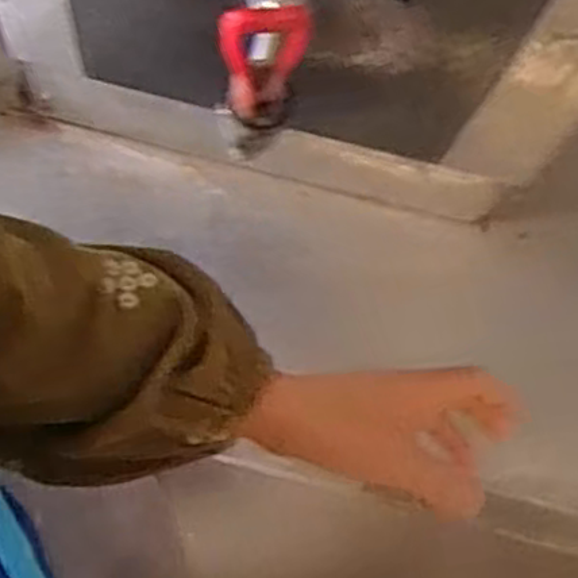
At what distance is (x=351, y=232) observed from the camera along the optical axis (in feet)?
2.470

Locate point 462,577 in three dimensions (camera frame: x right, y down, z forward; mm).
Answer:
(243, 401, 1404)

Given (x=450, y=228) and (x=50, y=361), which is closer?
(x=50, y=361)

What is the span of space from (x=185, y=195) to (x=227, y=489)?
706 mm

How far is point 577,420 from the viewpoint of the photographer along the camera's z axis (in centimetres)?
80.2

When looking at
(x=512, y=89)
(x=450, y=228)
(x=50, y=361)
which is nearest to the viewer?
(x=50, y=361)

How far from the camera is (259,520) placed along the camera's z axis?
1.369 metres

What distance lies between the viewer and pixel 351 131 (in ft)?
2.088

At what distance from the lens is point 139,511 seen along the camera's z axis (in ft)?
2.492

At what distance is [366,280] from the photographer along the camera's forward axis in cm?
76.3

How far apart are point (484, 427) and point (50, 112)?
15.90 inches

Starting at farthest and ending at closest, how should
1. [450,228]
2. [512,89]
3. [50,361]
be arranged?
[450,228] → [512,89] → [50,361]

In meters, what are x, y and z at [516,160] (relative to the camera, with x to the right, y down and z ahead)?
(0.153, -0.088, 0.626)

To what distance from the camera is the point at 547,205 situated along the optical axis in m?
0.780

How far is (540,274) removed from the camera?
77.9 cm

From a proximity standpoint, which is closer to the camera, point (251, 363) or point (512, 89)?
point (251, 363)

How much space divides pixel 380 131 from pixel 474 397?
193 mm

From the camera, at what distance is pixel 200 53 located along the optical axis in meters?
0.808

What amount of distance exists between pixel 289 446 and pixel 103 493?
0.250 m

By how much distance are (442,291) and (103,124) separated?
0.307 meters

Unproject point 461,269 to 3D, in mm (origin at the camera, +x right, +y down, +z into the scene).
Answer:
(141, -18, 774)

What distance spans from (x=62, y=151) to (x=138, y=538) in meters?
0.309

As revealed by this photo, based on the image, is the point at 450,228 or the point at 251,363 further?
the point at 450,228
